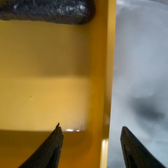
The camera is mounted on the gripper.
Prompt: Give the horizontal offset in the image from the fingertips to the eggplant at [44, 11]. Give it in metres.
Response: 0.061 metres to the left.

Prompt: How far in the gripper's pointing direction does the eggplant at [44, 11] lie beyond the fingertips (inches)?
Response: Around 3.2 inches.

